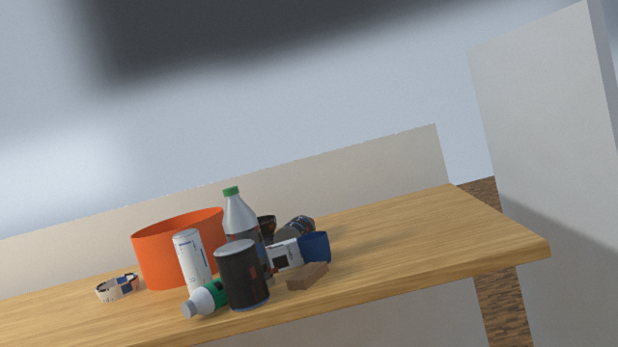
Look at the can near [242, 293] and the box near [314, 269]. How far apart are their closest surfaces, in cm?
3 cm

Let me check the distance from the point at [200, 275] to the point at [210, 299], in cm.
12 cm

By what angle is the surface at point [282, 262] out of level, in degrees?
90 deg

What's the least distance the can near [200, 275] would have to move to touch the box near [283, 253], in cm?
12 cm

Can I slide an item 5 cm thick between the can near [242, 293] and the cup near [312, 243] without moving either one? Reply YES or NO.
YES

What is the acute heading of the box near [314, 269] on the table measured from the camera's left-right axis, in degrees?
58 deg

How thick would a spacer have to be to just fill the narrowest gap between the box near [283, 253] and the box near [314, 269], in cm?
6 cm

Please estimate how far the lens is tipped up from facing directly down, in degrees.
83 deg

